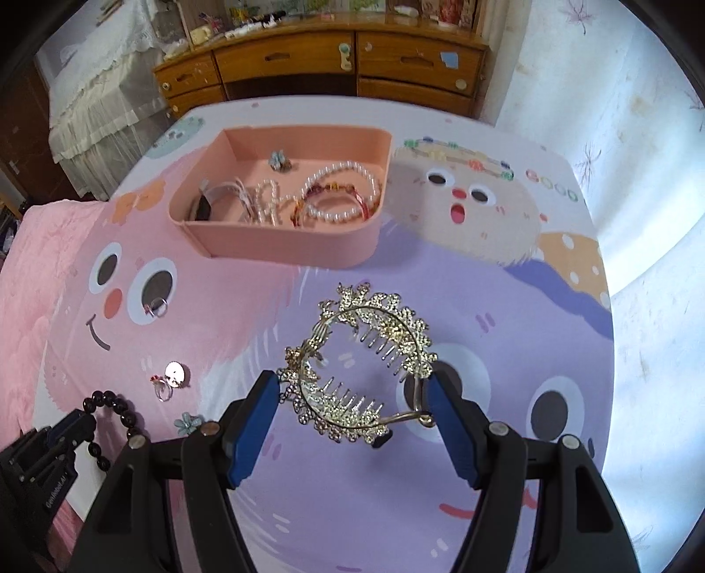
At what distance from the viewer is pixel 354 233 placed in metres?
0.163

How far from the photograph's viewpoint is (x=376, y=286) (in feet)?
0.646

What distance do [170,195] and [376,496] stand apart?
1.195 feet

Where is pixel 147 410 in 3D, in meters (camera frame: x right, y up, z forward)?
(-0.171, -0.088, 0.162)

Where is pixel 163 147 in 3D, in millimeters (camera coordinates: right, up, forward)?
(-310, 256, 304)

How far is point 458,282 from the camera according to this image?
19.6 cm

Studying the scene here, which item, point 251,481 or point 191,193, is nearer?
point 251,481

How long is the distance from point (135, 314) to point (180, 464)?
21.2 centimetres

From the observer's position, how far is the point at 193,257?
0.215 metres

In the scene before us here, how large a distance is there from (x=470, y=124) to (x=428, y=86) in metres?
0.454

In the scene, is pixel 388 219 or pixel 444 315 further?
pixel 388 219

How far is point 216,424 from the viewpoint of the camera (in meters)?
0.071

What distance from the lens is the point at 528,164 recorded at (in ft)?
0.843

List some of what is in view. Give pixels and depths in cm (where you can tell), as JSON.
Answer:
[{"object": "blue flower clip", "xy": [188, 421], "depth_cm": 16.0}, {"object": "ring", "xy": [155, 306]}, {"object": "pink tray", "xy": [281, 251], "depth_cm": 18.9}, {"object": "wooden dresser", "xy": [352, 58]}, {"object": "gold hair-comb tiara", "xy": [379, 325], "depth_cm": 12.3}, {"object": "bracelet", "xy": [104, 398]}]

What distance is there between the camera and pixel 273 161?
9.34 inches

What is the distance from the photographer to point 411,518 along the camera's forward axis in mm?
134

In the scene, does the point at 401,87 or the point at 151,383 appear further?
the point at 401,87

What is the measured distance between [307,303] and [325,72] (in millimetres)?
794
